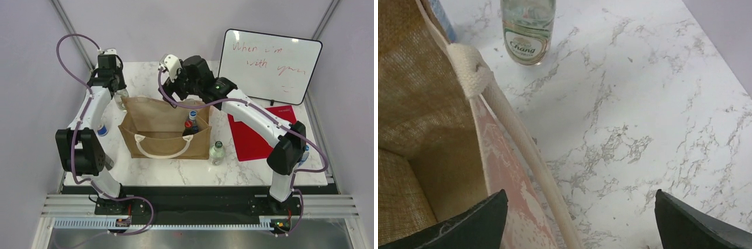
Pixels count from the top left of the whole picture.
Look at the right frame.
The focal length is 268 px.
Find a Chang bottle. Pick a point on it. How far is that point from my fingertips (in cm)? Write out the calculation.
Where the fingertips would meet: pixel (579, 198), depth ≈ 14.9 cm
Chang bottle: pixel (528, 27), depth ≈ 30.7 cm
Forward = object depth − fingertip depth = 30.7 − 14.9 = 15.8 cm
Right of the fingertips ≈ -6.3 cm
Down from the fingertips ≈ -17.5 cm
Straight-line distance = √(forward² + right² + down²) = √(15.8² + (-6.3)² + (-17.5)²) = 24.4 cm
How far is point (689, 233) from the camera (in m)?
0.102
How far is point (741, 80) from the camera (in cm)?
49.7
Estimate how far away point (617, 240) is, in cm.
40.5
